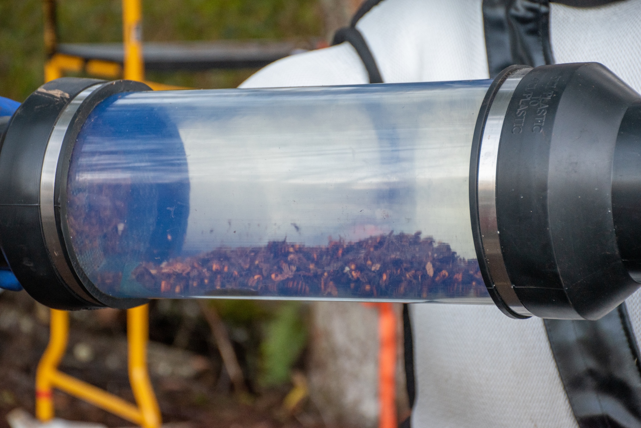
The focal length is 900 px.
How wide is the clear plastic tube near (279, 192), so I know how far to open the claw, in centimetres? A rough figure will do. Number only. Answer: 14
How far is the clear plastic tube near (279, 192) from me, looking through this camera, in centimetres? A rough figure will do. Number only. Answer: 63
